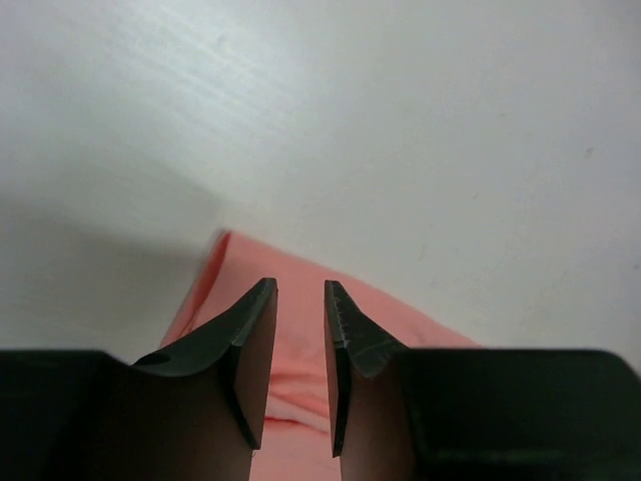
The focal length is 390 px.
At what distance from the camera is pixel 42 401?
32 millimetres

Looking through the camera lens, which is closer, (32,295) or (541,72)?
(32,295)

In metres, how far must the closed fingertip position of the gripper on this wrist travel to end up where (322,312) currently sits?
0.116

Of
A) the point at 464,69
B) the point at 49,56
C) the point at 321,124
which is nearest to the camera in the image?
the point at 49,56

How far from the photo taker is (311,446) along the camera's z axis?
0.295 metres

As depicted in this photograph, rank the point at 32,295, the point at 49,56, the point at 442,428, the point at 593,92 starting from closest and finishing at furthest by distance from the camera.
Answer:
the point at 442,428 → the point at 49,56 → the point at 32,295 → the point at 593,92

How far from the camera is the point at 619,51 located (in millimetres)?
330

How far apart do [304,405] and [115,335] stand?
0.461ft

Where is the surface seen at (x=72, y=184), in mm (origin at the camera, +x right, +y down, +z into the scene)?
(-108, -27, 175)

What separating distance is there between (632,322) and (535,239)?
0.286m

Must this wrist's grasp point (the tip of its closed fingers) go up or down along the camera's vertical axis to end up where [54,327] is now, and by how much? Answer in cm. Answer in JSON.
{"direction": "down", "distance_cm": 2.3}

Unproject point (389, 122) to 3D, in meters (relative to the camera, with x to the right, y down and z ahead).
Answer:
(0.047, -0.075, 0.243)

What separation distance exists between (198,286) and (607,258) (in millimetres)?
436

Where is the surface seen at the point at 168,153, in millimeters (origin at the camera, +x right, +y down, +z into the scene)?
(-70, -44, 190)

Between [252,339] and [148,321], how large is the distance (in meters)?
0.132

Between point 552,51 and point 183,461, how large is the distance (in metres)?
0.355

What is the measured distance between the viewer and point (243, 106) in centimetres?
20.0

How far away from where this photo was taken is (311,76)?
0.695 ft

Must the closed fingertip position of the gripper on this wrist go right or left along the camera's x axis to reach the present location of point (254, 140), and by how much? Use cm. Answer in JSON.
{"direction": "left", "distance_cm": 2.5}

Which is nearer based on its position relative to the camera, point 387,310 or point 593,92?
point 387,310

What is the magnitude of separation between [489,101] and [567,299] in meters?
0.250

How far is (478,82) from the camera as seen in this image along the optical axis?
0.267 m

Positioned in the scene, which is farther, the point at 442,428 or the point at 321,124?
the point at 321,124

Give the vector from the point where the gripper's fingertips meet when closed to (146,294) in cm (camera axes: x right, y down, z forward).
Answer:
(-8.2, 0.9, 5.5)

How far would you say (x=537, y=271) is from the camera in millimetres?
367

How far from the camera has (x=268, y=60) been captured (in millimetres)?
199

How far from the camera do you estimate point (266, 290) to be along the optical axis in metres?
0.131
